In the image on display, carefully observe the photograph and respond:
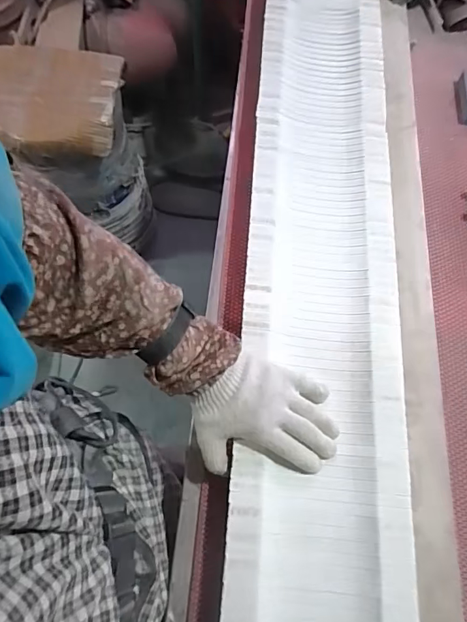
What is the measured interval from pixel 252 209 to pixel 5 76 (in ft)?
2.45

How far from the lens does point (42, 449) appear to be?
270 millimetres

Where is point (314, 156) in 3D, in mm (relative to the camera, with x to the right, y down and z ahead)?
(118, -218, 629)

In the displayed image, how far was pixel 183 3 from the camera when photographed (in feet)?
4.44

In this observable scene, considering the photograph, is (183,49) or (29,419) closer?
(29,419)

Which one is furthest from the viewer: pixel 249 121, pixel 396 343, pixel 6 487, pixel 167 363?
pixel 249 121

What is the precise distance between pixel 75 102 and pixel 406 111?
0.67 m

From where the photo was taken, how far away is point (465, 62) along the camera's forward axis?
0.75 meters

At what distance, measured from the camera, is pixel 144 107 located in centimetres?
149.6

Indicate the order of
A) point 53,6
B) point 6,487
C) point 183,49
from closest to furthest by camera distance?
1. point 6,487
2. point 53,6
3. point 183,49

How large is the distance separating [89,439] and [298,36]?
672 mm

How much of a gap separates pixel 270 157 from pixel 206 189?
904 millimetres

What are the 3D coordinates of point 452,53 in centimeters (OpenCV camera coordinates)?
(38.5, -44.8, 76.0)

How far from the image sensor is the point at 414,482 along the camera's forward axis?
1.655ft

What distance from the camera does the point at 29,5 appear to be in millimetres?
1236

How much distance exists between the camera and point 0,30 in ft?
3.88

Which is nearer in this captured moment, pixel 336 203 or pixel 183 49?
pixel 336 203

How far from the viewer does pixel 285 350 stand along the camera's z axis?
531 millimetres

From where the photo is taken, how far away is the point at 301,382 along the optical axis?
19.44 inches

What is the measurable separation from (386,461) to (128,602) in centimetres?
28.5

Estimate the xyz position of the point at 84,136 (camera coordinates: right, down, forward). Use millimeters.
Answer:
(-307, -366, 965)

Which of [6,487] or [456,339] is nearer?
[6,487]

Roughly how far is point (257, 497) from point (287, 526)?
0.141ft
